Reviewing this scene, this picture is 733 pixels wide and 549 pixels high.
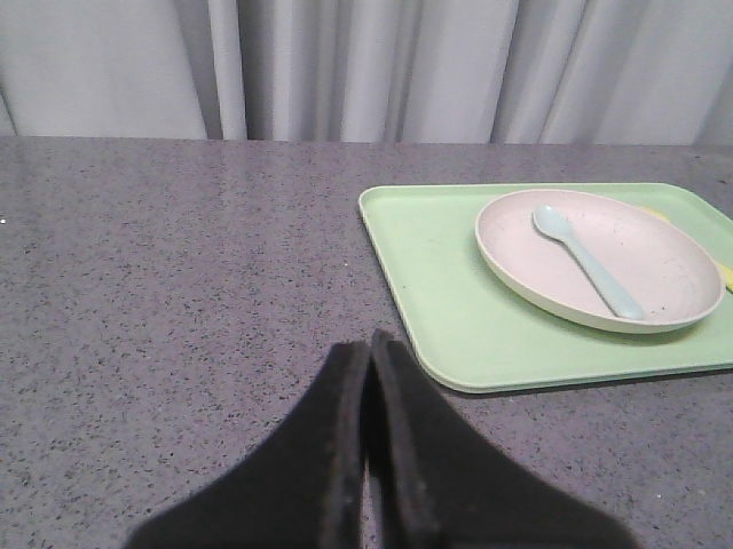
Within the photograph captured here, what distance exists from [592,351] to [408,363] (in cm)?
33.5

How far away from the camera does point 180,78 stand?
0.604 m

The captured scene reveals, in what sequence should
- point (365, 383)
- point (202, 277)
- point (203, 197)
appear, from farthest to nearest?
point (203, 197) → point (202, 277) → point (365, 383)

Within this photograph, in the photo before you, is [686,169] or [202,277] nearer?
[202,277]

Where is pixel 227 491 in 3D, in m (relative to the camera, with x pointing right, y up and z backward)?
(-0.016, -0.028, -0.066)

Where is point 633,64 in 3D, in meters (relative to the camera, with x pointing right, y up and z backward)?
(0.336, 0.233, -0.715)

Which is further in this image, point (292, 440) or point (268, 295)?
point (268, 295)

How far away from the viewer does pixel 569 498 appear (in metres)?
0.065

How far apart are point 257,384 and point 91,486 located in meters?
0.102

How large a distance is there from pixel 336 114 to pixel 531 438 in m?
0.465

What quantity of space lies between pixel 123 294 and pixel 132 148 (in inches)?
10.02

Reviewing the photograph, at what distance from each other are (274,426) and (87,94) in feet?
1.472

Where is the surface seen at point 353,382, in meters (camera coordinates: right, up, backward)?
(-0.002, -0.024, -0.099)

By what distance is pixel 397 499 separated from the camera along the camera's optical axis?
0.231 ft

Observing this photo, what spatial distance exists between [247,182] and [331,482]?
524 mm

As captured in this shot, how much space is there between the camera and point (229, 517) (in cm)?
6.1

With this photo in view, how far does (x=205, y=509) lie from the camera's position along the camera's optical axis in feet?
0.205

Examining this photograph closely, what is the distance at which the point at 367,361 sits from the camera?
0.109 metres

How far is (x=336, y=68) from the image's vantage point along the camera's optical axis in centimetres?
65.2

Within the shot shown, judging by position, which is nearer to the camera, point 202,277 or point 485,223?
point 202,277

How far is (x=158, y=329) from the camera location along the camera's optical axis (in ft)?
1.249

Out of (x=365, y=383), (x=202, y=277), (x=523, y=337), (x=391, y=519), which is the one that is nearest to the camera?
(x=391, y=519)

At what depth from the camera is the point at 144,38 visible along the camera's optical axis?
0.572 m
